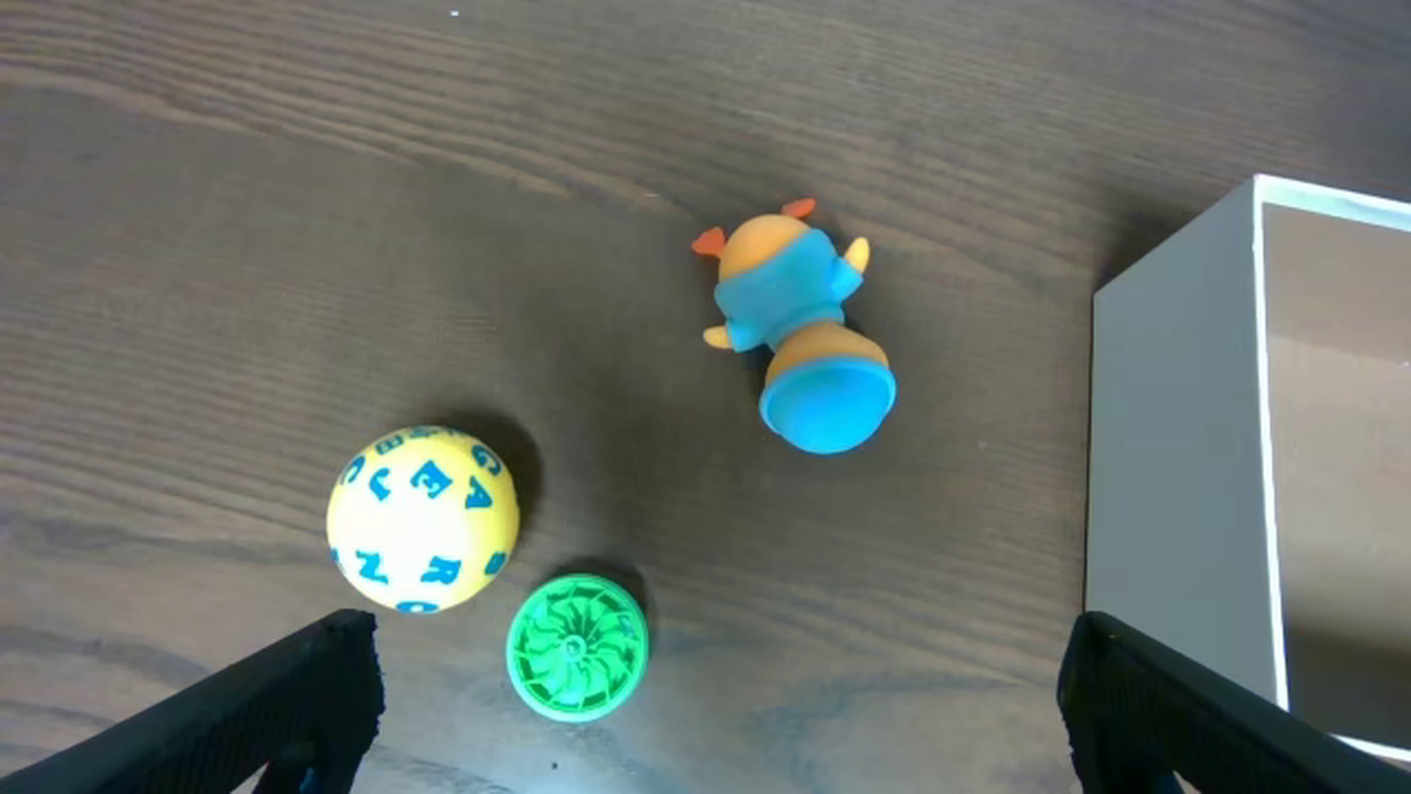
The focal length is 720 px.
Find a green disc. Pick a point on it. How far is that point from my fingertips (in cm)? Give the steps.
Where the fingertips would meet: at (704, 651), depth ~ 9.5 cm
Green disc: at (576, 649), depth ~ 25.9 cm
Ahead = object depth - fingertip depth = 25.9 - 9.5 = 16.4 cm
Right of the fingertips ~ -4.8 cm
Down from the fingertips ~ 5.7 cm
Distance = sqrt(ahead**2 + right**2 + down**2) = sqrt(16.4**2 + (-4.8)**2 + 5.7**2) = 18.0 cm
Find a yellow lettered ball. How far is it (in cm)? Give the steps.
Location: (424, 508)
Opposite edges: (327, 519), (516, 519)
Span in the image = 516 - 327 = 189 px
Actual span ~ 6.2 cm
Depth = focal length * actual span / span in the image = 720 * 6.2 / 189 = 23.6 cm
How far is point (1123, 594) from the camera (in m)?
0.278
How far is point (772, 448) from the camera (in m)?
0.313
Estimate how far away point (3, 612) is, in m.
0.272
